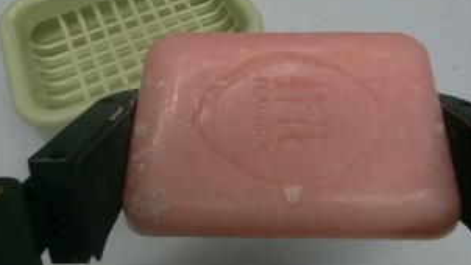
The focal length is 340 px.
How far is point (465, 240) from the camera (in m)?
0.15
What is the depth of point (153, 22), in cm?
19.0
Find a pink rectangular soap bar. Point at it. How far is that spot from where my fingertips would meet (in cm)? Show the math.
Where the fingertips would meet: at (275, 111), depth: about 11.4 cm
Pink rectangular soap bar: at (290, 147), depth: about 7.2 cm
Forward = object depth - fingertip depth = 7.2 - 11.4 = -4.2 cm
Right of the fingertips: about 0.0 cm
Down from the fingertips: about 0.5 cm
Distance = sqrt(forward^2 + right^2 + down^2) = sqrt((-4.2)^2 + 0.0^2 + 0.5^2) = 4.2 cm
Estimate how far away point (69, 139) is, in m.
0.07
